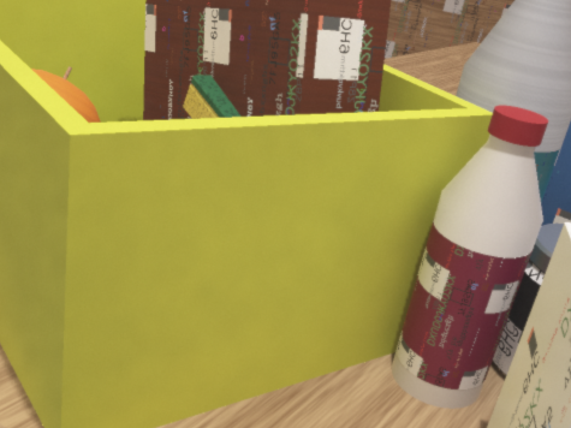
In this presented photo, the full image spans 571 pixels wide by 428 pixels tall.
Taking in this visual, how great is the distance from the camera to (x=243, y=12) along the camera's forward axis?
0.460 meters

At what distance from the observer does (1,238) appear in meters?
0.393

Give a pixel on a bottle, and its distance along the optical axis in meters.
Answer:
(473, 265), 0.398 meters

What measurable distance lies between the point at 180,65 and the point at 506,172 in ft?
0.854

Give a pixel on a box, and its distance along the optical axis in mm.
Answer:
(267,27), 440 mm

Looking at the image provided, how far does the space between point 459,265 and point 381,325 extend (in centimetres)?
8.3

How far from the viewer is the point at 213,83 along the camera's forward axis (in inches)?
19.37

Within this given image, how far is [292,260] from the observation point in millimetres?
387

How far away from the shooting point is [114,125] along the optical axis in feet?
0.991

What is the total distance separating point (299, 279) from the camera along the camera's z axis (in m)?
0.397

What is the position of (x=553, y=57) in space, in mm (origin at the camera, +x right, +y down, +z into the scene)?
(162, -95, 429)

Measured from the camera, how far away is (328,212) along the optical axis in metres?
0.387

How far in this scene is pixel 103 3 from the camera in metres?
0.648

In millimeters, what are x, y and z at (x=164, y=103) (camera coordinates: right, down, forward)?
(-94, -85, 560)

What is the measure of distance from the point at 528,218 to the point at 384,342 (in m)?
0.135
